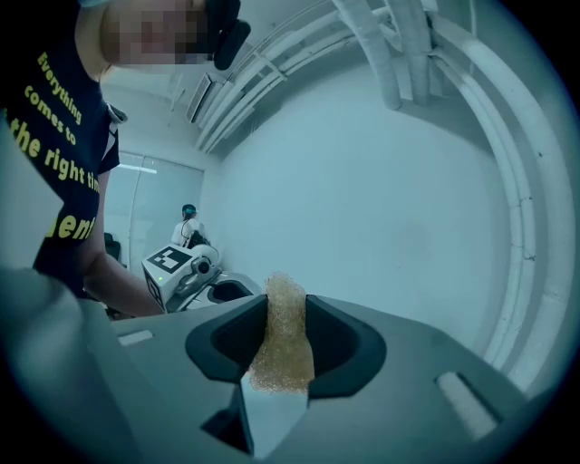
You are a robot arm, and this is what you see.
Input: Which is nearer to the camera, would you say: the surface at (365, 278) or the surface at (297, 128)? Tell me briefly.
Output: It's the surface at (365, 278).
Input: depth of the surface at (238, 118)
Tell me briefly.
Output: The camera is 1.48 m from the surface at (238, 118).
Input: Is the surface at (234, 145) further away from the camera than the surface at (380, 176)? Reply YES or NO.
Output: YES
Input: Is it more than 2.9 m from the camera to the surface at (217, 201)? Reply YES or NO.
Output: NO
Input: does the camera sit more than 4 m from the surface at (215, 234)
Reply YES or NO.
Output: NO
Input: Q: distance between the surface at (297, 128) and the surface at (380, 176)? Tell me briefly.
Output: 0.90 m or so.
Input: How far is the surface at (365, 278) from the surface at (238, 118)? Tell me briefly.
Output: Estimated: 2.24 m.
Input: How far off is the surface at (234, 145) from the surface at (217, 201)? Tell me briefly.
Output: Straight line: 1.04 m.
